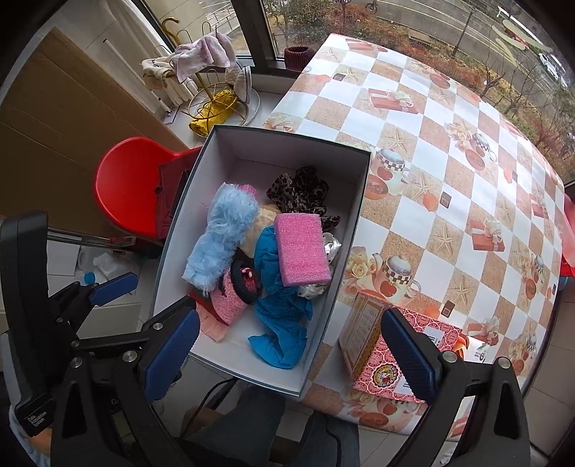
Express the location of the pink sponge relative to the camera as a 3D vector in centimeters, with the axes being x right, y up, z backward.
1.2, -0.9, -20.3

